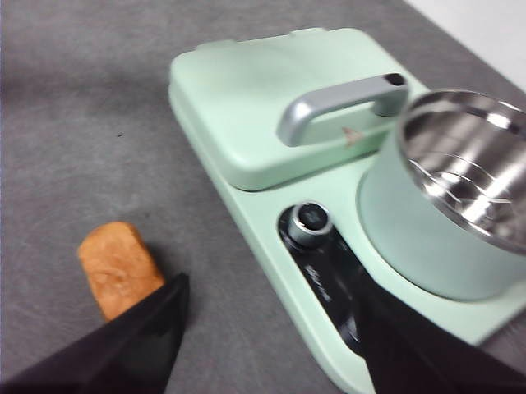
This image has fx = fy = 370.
**Question:** Advance the TCP 0.06m along its approach direction: would it remain short of the steel-lined pot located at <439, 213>?
**Answer:** yes

**Question:** Please give the three-axis offset from the jaws to the lid located at <233, 88>. I need it in m. Use signs: + is right and down and forward.
**Answer:** [-0.035, -0.041, 0.258]

**Question:** Determine how far the end effector tips are from the wrinkled orange-brown oval potato. I need it in m.
**Answer:** 0.183

**Question:** Tell me whether the steel-lined pot is left or right of the end effector.
**Answer:** right

**Question:** Before grasping the knob, does the gripper need to go left?
**Answer:** no

**Question:** would 0.2m of forward travel leave the gripper short of the knob
**Answer:** no

